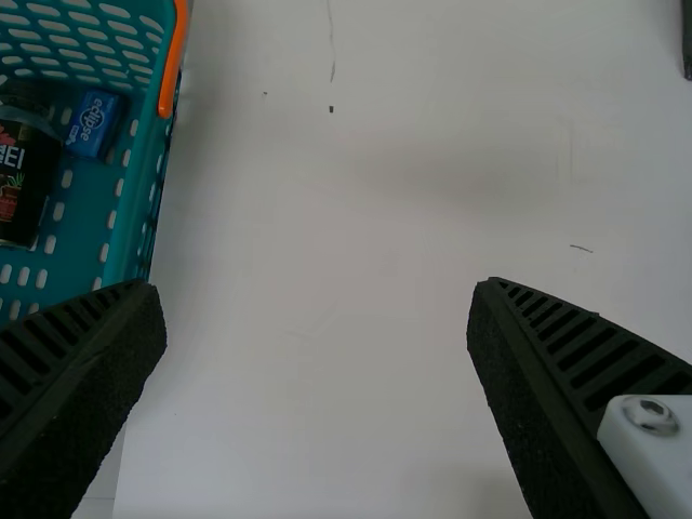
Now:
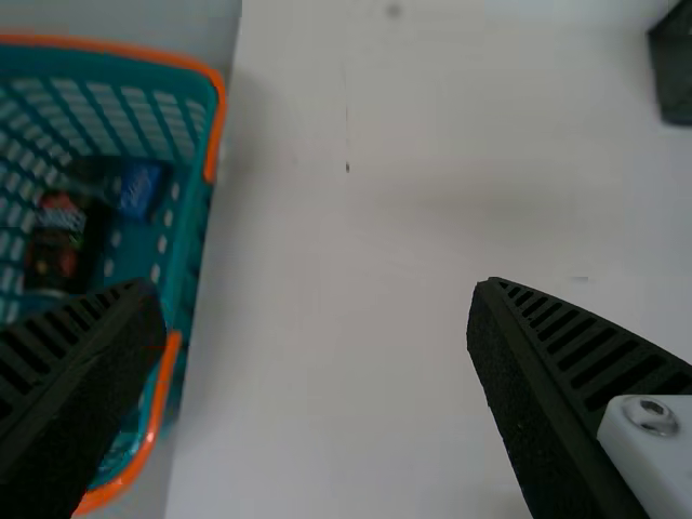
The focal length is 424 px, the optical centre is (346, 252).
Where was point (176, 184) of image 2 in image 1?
[135, 118]
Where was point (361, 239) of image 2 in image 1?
[342, 192]
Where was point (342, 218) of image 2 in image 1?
[321, 168]
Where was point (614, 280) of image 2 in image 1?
[612, 250]
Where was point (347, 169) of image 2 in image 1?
[330, 112]
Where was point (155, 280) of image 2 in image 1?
[110, 227]
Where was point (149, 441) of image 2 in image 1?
hidden
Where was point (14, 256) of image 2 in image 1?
out of view
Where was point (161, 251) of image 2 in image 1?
[118, 195]
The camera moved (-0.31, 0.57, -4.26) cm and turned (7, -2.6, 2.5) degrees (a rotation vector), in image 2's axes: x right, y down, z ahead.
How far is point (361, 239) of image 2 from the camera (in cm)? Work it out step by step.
In image 1: (342, 192)
Lens distortion: small
Corrected for the turn = (342, 192) rotated by (-7, 2.6, -2.5) degrees = (360, 244)
Shift in y = 244 - 239 = 5 px, too small to triangulate
Depth by eye: about 40.8 cm
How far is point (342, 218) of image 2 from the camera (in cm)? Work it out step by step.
In image 1: (321, 168)
Lens distortion: small
Corrected for the turn = (321, 168) rotated by (-7, 2.6, -2.5) degrees = (338, 222)
Shift in x = 338 - 342 = -4 px, too small to triangulate
Depth by eye: about 41.2 cm
